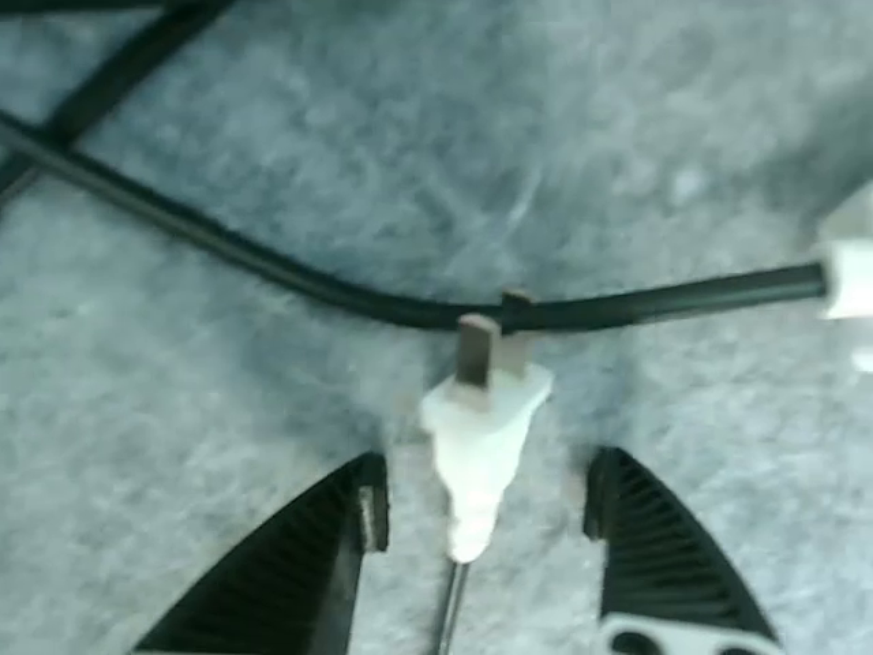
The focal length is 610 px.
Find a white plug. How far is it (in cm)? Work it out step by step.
Pixel: (478, 415)
Edge pixels: (421, 419), (518, 458)
Size in the image = sqrt((518 - 421)^2 + (458 - 419)^2) = 105 px
Real size: about 1.9 cm
Depth = focal length * real size / size in the image = 610 * 1.9 / 105 = 11.0 cm
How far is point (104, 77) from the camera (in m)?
0.090
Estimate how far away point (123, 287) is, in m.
0.105
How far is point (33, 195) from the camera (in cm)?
9.8
